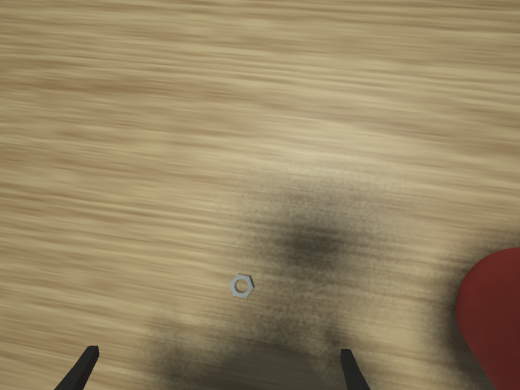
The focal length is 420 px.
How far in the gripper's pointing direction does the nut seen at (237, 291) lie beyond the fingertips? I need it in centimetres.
Approximately 5.8 cm.

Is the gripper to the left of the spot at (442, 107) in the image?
yes

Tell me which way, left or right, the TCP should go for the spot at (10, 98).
It's left for the spot at (10, 98).

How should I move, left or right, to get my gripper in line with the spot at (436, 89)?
Hmm, right.

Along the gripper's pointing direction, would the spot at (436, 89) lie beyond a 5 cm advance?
yes

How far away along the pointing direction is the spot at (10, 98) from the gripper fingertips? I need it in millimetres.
112 mm from the fingertips.

